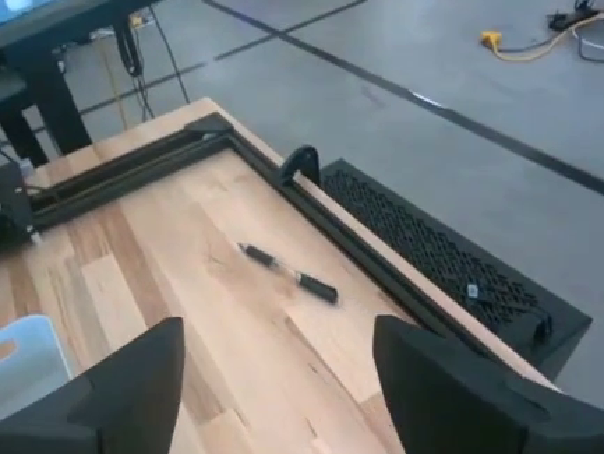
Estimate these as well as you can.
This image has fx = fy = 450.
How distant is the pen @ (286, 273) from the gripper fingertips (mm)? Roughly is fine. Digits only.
396

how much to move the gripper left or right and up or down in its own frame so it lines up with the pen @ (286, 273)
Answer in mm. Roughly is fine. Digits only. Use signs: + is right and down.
45, 140

